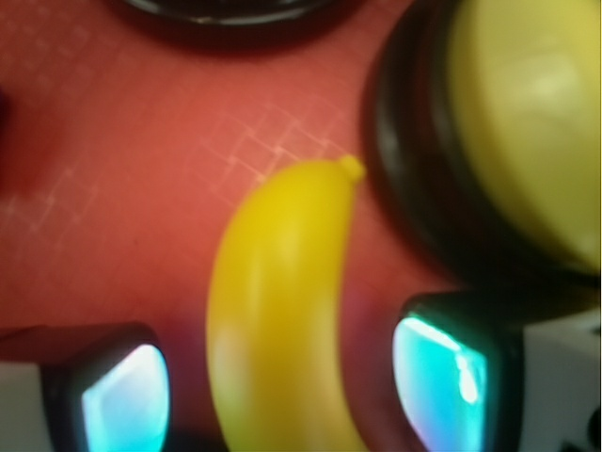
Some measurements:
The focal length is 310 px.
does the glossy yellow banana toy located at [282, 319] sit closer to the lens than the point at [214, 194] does yes
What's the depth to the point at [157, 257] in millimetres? 72 millimetres
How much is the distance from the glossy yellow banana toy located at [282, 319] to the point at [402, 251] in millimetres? 38 millimetres
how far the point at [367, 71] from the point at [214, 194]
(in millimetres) 51 millimetres
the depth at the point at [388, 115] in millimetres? 65 millimetres
